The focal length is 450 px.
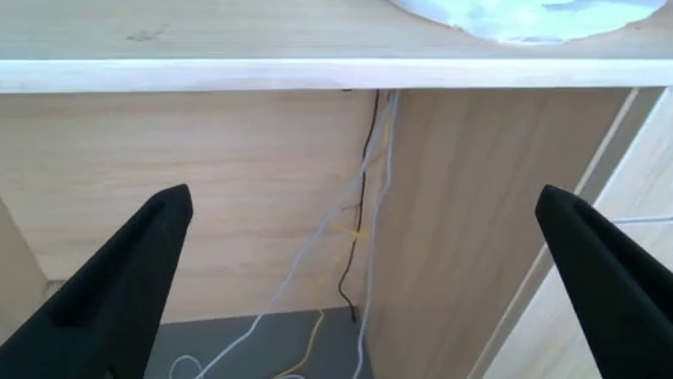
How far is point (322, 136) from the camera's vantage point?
90.0 cm

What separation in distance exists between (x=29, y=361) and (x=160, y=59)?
0.635 feet

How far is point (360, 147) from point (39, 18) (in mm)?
698

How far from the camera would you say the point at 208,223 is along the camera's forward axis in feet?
3.260

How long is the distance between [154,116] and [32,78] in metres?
0.616

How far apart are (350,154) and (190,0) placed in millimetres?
640

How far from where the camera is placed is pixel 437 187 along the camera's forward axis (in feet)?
2.264

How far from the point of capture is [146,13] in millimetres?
287

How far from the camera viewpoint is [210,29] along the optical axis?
271 mm

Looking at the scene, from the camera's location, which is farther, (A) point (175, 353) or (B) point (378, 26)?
(A) point (175, 353)

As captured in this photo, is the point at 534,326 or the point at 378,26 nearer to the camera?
the point at 378,26

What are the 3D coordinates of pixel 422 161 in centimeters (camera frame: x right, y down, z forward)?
(14.2, -4.5, 74.1)

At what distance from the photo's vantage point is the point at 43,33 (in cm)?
25.0

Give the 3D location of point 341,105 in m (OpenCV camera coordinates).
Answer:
(0.012, -0.158, 0.862)

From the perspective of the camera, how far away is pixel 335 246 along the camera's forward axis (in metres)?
1.090

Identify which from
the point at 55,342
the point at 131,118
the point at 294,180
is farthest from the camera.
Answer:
the point at 294,180

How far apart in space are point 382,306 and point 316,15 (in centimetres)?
81.8

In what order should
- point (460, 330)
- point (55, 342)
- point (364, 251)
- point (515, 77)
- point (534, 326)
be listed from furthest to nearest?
point (364, 251) → point (460, 330) → point (534, 326) → point (515, 77) → point (55, 342)

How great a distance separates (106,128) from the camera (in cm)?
81.4

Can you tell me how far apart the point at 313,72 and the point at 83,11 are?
0.152 meters

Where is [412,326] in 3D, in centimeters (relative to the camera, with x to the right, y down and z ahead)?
(14.4, 25.3, 82.8)

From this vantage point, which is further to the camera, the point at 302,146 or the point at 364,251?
the point at 364,251

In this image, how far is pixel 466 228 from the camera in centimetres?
60.3
